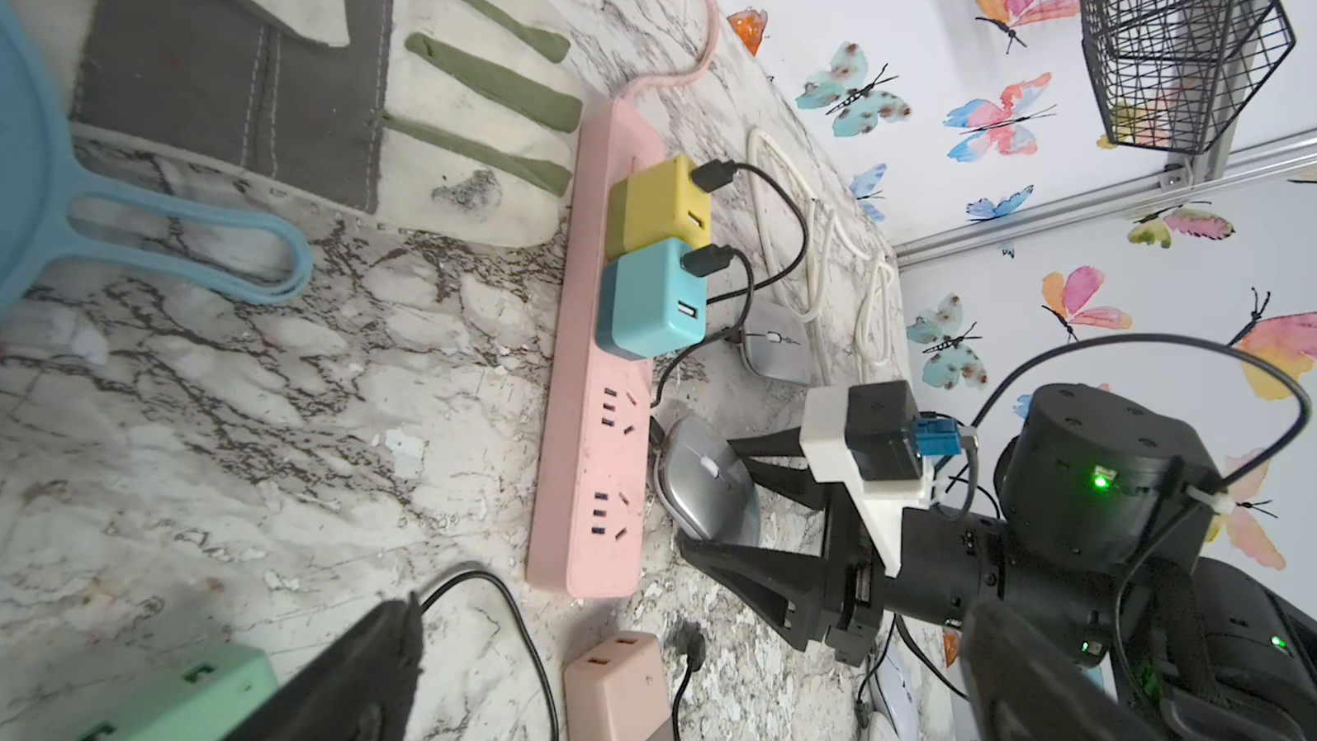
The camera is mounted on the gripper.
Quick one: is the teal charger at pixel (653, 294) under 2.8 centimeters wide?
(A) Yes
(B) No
(B) No
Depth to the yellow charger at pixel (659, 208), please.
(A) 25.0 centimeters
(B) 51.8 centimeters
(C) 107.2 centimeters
(A) 25.0 centimeters
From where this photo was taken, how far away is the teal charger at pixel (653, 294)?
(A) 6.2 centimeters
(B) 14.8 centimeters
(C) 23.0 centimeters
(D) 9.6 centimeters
(C) 23.0 centimeters
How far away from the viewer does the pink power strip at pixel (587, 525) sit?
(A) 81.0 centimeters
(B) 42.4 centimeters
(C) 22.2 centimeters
(C) 22.2 centimeters
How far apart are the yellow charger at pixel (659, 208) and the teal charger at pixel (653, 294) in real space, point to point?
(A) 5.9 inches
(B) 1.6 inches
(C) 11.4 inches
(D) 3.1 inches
(B) 1.6 inches
